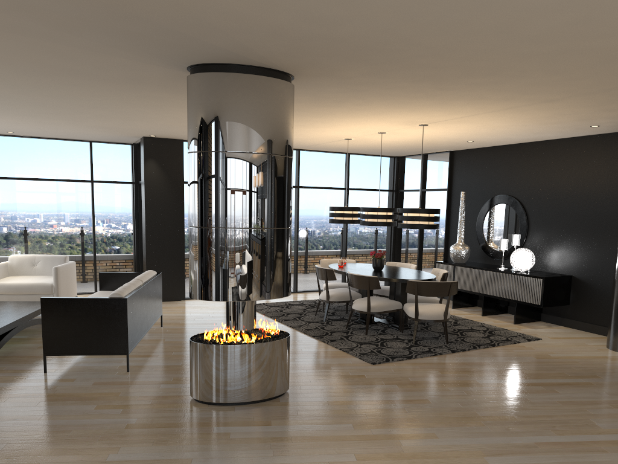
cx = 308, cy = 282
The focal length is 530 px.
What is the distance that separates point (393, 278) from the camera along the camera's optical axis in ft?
22.8

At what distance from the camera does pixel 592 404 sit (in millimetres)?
4693

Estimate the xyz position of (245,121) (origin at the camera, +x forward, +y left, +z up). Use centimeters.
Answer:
(415, 49, 126)

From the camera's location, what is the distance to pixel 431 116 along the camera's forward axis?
20.4ft

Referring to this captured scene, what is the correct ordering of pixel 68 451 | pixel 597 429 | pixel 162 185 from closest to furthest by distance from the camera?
pixel 68 451 < pixel 597 429 < pixel 162 185

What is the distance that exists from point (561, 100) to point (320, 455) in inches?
160

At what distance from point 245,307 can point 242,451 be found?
1.29 m

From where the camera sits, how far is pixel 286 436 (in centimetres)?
390

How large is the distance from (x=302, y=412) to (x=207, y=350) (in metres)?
0.93

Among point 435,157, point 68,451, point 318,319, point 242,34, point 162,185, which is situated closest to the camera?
point 242,34

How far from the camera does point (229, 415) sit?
4274 mm

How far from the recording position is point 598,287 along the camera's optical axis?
7.39 metres

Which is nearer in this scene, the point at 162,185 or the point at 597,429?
the point at 597,429

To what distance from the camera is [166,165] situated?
29.1ft

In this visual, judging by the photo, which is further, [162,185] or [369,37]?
[162,185]

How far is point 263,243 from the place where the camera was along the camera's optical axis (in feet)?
14.3

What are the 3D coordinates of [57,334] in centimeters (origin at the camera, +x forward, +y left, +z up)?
(518, 245, -50)

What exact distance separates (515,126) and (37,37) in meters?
5.52

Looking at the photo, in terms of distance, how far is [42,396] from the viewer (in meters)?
4.61

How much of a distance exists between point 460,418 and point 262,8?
3.30m

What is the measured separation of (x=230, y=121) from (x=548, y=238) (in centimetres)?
579

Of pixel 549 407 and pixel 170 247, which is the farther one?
pixel 170 247

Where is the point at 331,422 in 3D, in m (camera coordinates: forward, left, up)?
(4.18, -0.18, -1.09)
